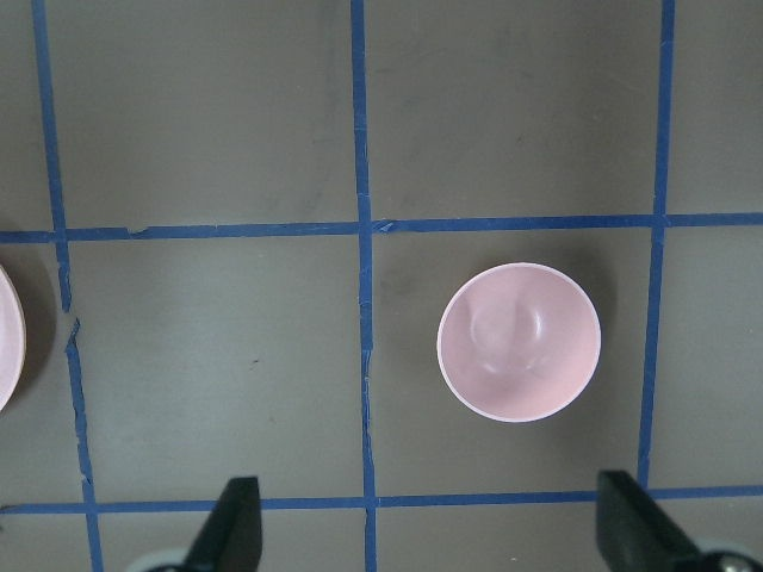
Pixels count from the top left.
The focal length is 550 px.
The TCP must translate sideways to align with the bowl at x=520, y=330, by 3.8 inches right.
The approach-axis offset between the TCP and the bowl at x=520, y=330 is 11.4 inches.
